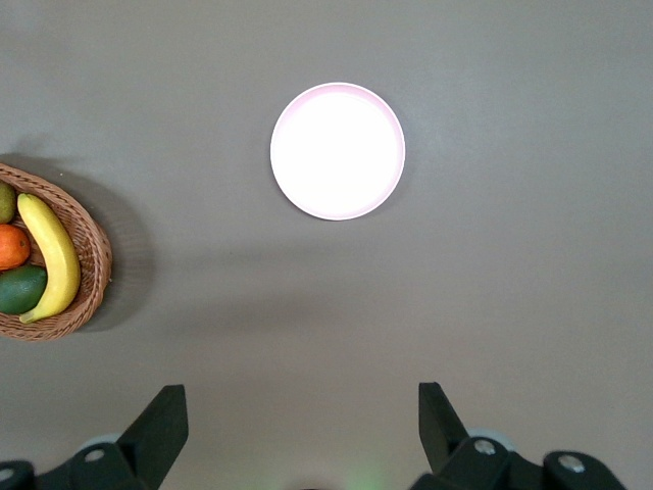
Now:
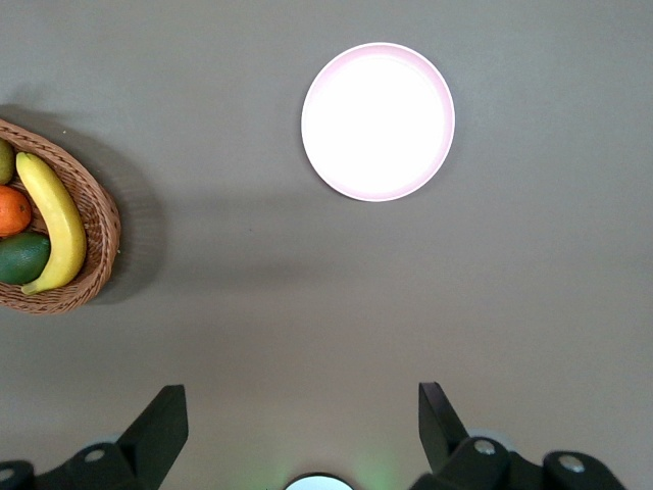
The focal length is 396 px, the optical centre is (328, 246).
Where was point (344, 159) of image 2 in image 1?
[311, 184]
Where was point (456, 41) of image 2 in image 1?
[401, 78]
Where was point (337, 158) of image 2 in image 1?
[304, 183]
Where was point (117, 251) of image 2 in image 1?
[109, 279]
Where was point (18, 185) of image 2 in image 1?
[19, 223]
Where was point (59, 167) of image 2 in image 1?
[56, 205]
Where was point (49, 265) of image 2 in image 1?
[46, 295]
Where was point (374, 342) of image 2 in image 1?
[352, 353]
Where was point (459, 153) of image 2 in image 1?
[413, 173]
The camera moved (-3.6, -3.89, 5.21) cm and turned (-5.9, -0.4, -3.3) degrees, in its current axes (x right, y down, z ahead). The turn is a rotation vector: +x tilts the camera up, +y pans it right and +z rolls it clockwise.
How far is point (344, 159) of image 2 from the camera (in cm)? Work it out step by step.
In image 1: (311, 184)
Lens distortion: small
Without the rotation = (311, 184) rotated by (5.9, 0.4, 3.3) degrees = (318, 141)
Shift in x = 318 - 344 = -26 px
Pixels from centre = 318 - 328 = -10 px
Depth = (focal length * move right - pixels from centre * move ahead) / shift = (396 * (-3.6) - (-10) * 5.21) / (-26) = (-1425.6 - (-52.1)) / (-26) = -1373.5 / (-26) = 52.8 cm
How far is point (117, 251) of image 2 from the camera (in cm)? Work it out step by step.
In image 1: (109, 279)
Lens distortion: small
Without the rotation = (109, 279) rotated by (5.9, 0.4, 3.3) degrees = (113, 226)
Shift in y = 226 - 251 = -25 px
Pixels from centre = 226 - 246 = -20 px
Depth = (focal length * move down - pixels from centre * move ahead) / shift = (396 * (-3.89) - (-20) * 5.21) / (-25) = (-1540.44 - (-104.2)) / (-25) = -1436.24 / (-25) = 57.4 cm
